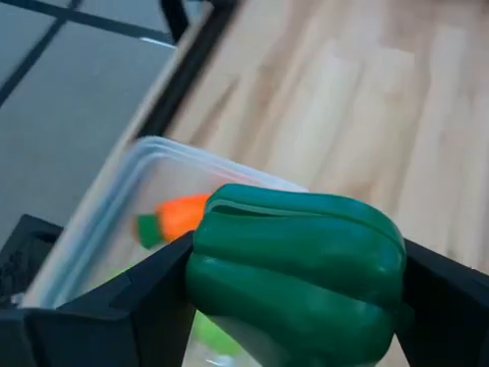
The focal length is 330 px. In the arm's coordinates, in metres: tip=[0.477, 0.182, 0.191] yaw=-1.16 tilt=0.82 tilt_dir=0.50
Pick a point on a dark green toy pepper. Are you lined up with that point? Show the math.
Dark green toy pepper: at (292, 270)
Spot straight below the gripper: (285, 244)
Offset right in the picture ≈ 0.001 m
Offset up in the picture ≈ -0.015 m
Picture right, in the arm's axes = (cos(yaw), sin(yaw)) = (cos(-1.16), sin(-1.16)) = (0.399, -0.917)
Picture up, in the arm's axes = (-sin(yaw), cos(yaw)) = (0.917, 0.399)
Move = offset right × picture right + offset up × picture up = 0.001 × (0.399, -0.917) + (-0.015) × (0.917, 0.399) = (-0.013, -0.007) m
Target = tip + move = (0.477, 0.182) + (-0.013, -0.007) = (0.464, 0.175) m
Length of the move = √((-0.013)² + (-0.007)²) = 0.015 m
Lined up (within 0.02 m)? 0.015 < 0.02, so yes
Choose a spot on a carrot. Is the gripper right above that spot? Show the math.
Carrot: at (180, 214)
Spot straight below the gripper: (285, 244)
Offset right in the picture ≈ -0.088 m
Offset up in the picture ≈ 0.072 m
Picture right, in the arm's axes = (cos(yaw), sin(yaw)) = (cos(-1.16), sin(-1.16)) = (0.399, -0.917)
Picture up, in the arm's axes = (-sin(yaw), cos(yaw)) = (0.917, 0.399)
Move = offset right × picture right + offset up × picture up = -0.088 × (0.399, -0.917) + 0.072 × (0.917, 0.399) = (0.031, 0.109) m
Target = tip + move = (0.477, 0.182) + (0.031, 0.109) = (0.508, 0.291) m
Length of the move = √(0.031² + 0.109²) = 0.113 m
Lined up (within 0.02 m)? 0.113 ≥ 0.02, so no
